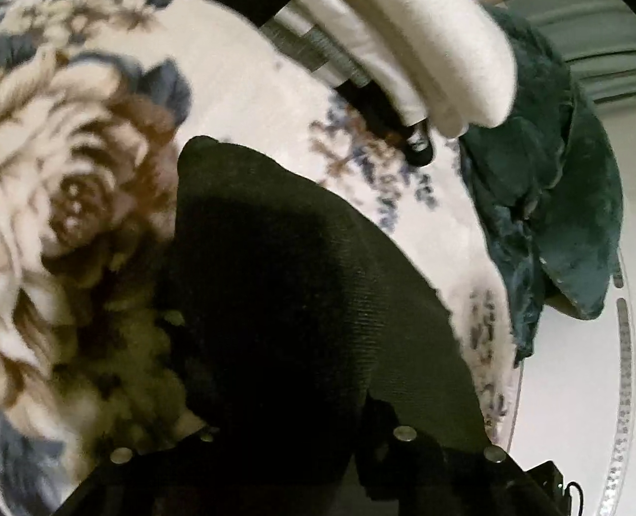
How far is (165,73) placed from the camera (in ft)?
0.477

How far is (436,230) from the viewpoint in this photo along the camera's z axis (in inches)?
12.70

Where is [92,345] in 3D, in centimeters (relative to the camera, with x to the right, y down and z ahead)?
(-9.8, 3.5, 10.0)

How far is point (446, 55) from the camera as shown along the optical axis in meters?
0.178

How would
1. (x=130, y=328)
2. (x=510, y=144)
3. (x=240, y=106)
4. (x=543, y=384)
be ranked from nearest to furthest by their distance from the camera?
1. (x=130, y=328)
2. (x=240, y=106)
3. (x=510, y=144)
4. (x=543, y=384)

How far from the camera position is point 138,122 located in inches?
5.15

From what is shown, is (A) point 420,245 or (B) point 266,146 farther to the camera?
(A) point 420,245

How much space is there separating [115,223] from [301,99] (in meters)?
0.176

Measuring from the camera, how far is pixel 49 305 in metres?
0.087

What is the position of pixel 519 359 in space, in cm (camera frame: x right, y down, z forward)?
(48.8, 22.5, 57.9)

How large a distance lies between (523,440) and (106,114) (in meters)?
0.879

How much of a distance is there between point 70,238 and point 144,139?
0.212ft

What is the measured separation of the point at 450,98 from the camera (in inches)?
8.47

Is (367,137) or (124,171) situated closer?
(124,171)

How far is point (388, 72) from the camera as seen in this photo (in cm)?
22.0

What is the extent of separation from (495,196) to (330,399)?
0.482 meters

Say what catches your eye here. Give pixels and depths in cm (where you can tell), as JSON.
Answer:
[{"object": "floral blanket", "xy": [22, 219]}, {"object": "dark grey-black garment", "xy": [303, 277]}, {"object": "teal plush throw", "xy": [554, 198], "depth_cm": 48.3}]

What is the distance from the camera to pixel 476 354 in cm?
34.8
